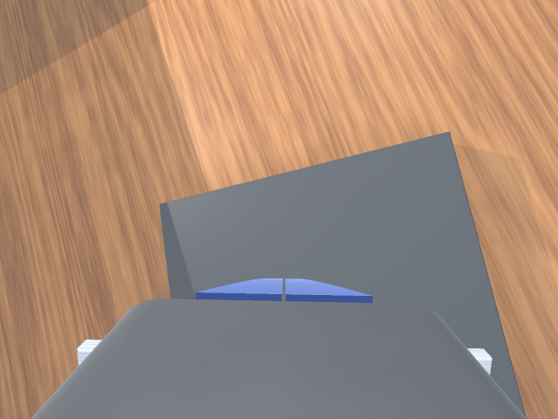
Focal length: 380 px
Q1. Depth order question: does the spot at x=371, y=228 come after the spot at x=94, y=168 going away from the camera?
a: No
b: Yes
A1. a

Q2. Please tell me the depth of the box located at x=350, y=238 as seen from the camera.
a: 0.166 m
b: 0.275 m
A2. b

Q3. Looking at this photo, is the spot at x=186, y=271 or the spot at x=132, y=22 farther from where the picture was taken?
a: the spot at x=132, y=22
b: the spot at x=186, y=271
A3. a

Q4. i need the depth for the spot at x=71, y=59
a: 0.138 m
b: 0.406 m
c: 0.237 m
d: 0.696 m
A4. b

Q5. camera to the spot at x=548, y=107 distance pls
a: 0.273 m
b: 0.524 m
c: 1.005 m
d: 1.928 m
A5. a

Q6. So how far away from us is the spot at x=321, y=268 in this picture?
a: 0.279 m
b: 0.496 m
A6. a

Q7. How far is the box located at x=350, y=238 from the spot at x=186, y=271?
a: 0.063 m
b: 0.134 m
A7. b

